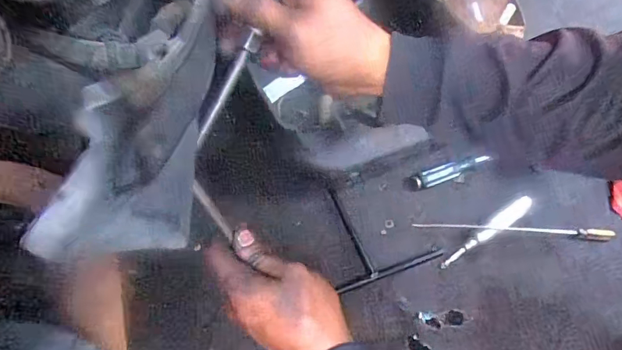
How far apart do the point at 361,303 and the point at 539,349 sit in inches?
8.61

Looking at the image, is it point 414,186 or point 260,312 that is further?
point 414,186

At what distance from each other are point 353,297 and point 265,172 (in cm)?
19.6

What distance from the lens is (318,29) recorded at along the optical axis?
0.299m

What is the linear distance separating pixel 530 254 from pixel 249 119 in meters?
0.431

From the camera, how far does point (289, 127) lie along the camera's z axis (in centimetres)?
53.8

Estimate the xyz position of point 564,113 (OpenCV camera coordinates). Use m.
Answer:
(0.174, -0.042, 0.294)

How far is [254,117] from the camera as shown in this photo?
1.712ft

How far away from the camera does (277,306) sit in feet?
1.049

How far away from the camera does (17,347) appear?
177 mm

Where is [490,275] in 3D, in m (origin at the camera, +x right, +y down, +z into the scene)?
(0.244, 0.136, 0.588)

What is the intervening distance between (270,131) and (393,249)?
0.744ft

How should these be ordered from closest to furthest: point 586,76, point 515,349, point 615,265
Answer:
point 586,76
point 515,349
point 615,265

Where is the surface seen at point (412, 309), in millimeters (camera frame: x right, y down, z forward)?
(127, 167, 544)

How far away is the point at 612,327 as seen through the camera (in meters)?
0.532

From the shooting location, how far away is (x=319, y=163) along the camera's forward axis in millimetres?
581

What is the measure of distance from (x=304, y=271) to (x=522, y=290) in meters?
0.375

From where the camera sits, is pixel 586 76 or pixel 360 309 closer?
pixel 586 76

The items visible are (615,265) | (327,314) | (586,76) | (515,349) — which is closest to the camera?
(586,76)

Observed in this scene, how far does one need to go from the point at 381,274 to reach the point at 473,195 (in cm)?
20.6

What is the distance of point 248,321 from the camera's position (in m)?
0.323

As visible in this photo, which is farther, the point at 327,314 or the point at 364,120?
the point at 364,120

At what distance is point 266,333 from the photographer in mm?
323
